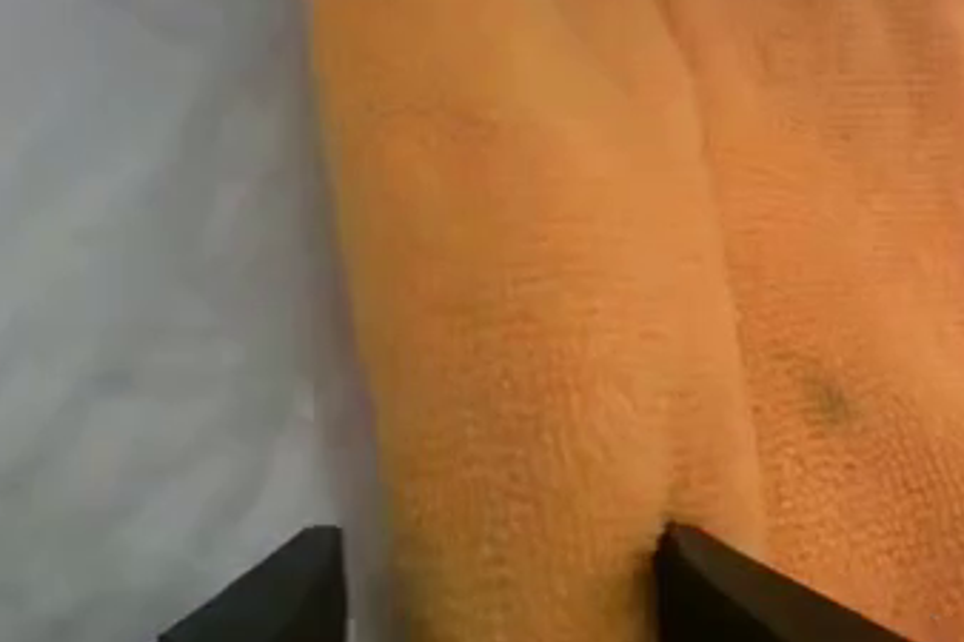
Prompt: Is the gripper pointing at the towel located at x=825, y=164 tightly enough, meaning within 4 centimetres?
Response: No.

Prompt: how far do the fingers have to go forward to get to the towel located at x=825, y=164
Response: 6.6 centimetres.

